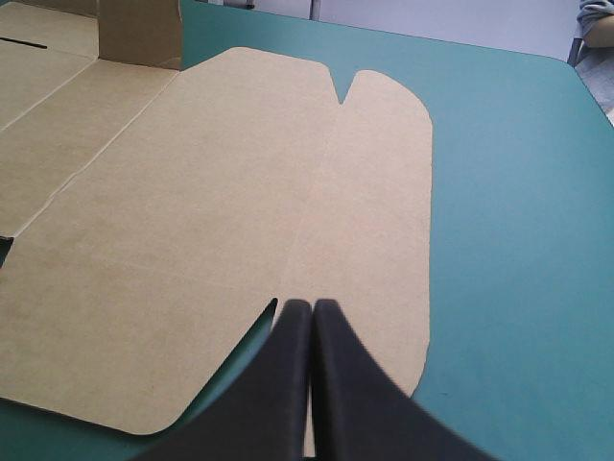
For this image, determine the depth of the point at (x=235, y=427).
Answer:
The camera is 6.7 cm from the point at (x=235, y=427).
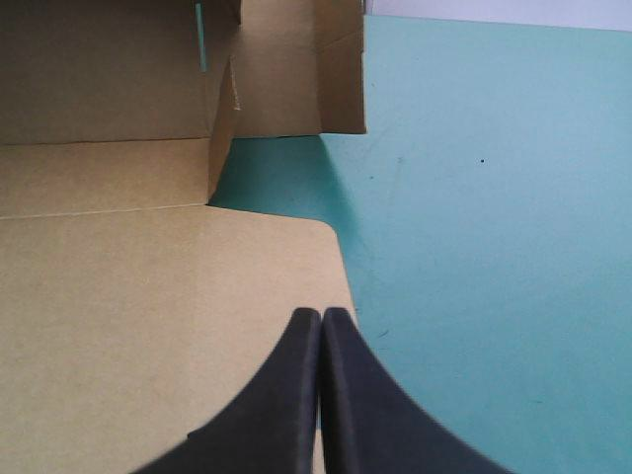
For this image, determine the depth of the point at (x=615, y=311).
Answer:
The camera is 31.4 cm from the point at (x=615, y=311).
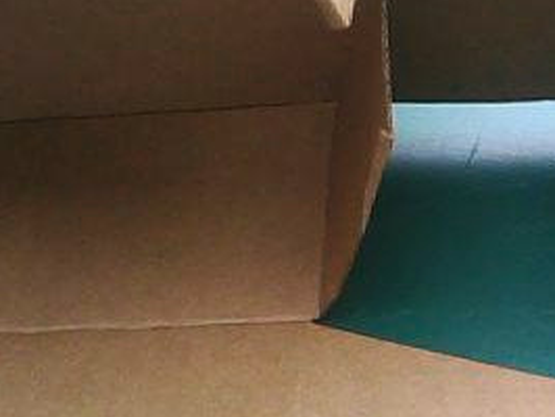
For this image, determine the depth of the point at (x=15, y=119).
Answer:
The camera is 38.8 cm from the point at (x=15, y=119).
